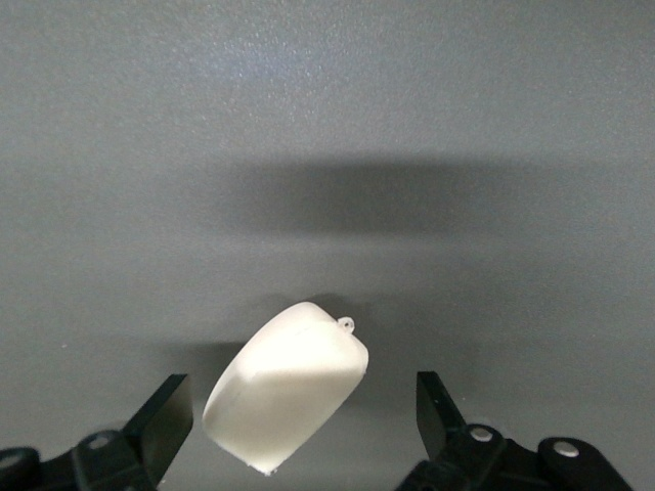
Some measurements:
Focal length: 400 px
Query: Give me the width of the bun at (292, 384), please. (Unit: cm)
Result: 4.1 cm.
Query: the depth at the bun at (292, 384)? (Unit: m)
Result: 0.142 m.
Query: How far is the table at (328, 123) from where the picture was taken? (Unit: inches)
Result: 5.9 in.
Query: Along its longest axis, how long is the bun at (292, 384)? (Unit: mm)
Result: 67 mm.
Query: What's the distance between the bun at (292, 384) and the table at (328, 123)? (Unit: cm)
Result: 9.8 cm.
